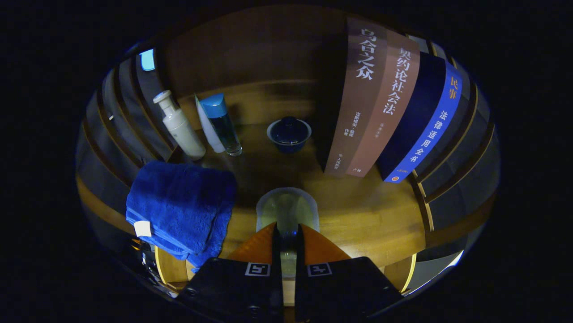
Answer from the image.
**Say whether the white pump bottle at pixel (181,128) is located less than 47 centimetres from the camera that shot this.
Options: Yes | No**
Yes

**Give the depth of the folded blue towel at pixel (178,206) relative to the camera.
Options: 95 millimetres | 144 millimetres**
144 millimetres

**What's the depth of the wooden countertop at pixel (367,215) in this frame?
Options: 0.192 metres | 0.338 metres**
0.192 metres

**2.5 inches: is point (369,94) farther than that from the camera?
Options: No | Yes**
Yes

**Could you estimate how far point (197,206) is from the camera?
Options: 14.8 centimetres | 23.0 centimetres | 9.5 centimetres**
14.8 centimetres

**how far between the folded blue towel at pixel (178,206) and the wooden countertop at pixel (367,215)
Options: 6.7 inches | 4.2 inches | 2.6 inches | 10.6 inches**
10.6 inches

